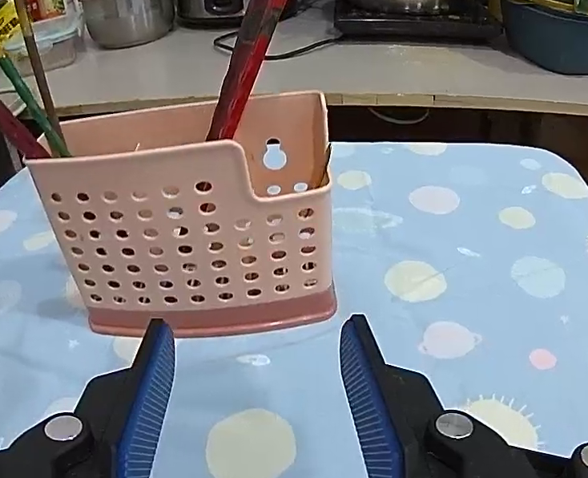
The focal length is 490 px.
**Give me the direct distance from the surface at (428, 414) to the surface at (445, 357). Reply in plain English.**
0.247 metres or so.

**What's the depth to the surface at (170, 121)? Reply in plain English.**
0.317 metres.

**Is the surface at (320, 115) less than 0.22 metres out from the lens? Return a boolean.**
false

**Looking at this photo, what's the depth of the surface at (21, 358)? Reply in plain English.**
Its depth is about 0.328 metres.

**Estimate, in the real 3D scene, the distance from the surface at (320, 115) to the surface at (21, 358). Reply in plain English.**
Around 0.281 metres.

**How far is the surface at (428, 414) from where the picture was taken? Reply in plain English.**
About 0.084 metres from the camera.

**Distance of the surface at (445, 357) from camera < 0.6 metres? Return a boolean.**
true

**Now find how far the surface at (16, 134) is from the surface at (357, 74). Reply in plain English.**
Somewhere around 0.490 metres.

